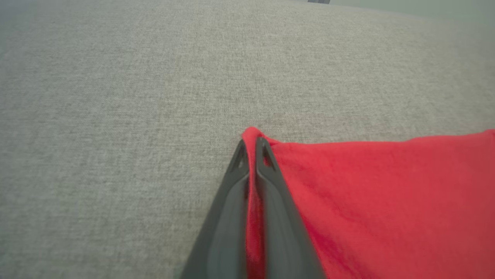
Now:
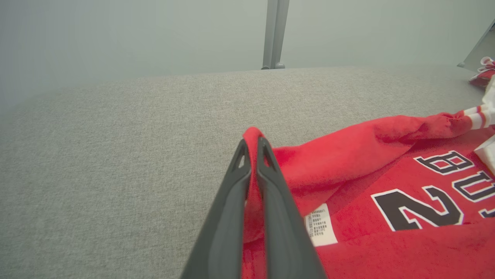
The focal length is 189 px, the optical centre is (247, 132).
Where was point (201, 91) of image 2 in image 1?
[231, 16]
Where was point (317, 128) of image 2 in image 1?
[423, 98]
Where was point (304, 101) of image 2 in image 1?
[394, 52]
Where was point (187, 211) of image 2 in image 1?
[193, 226]
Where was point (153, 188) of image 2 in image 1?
[135, 168]
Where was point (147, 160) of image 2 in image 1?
[132, 114]
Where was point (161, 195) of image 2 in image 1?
[148, 185]
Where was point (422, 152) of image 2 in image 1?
out of view
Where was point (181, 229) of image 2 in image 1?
[179, 264]
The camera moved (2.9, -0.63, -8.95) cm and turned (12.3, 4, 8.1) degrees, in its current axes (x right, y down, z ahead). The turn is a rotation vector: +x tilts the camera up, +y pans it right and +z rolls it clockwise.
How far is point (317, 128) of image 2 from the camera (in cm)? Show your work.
Same point in image 1: (423, 98)
Lens distortion: too large to triangulate
Depth ≈ 23.6 cm
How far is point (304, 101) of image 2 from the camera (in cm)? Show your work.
Same point in image 1: (394, 52)
Lens distortion: too large to triangulate
Depth ≈ 27.8 cm
